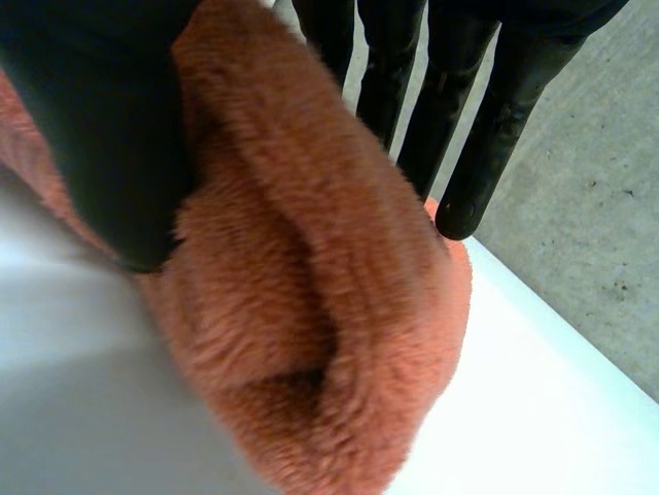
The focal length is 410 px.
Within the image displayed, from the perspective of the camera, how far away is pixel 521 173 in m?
0.57

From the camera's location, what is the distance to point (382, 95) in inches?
5.36

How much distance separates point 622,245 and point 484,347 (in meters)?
0.35

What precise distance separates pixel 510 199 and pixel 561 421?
38.2cm

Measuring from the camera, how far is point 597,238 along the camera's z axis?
514 mm

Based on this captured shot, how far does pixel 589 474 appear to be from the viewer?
0.22 m

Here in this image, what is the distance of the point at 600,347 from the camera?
20.13 inches

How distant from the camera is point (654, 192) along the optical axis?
1.580 feet

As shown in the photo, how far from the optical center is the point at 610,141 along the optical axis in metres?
0.51

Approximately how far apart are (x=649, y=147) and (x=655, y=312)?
198 mm

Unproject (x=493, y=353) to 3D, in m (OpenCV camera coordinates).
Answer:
(0.113, 0.073, 0.271)

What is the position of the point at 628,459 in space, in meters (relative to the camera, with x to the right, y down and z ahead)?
(0.205, 0.145, 0.272)

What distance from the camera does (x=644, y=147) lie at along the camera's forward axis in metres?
0.49

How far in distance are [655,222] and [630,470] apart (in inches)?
13.60

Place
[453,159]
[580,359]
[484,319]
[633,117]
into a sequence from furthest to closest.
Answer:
1. [453,159]
2. [633,117]
3. [580,359]
4. [484,319]

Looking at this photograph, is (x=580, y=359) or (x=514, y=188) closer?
(x=580, y=359)

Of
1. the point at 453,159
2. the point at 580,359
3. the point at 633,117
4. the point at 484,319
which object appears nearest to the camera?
the point at 484,319

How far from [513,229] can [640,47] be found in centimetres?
26.1

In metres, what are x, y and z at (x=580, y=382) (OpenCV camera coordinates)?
(0.217, 0.118, 0.343)

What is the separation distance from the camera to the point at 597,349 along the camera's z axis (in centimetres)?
51.3

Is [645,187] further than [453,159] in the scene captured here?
No

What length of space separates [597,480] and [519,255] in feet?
1.27

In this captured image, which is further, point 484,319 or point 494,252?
point 494,252
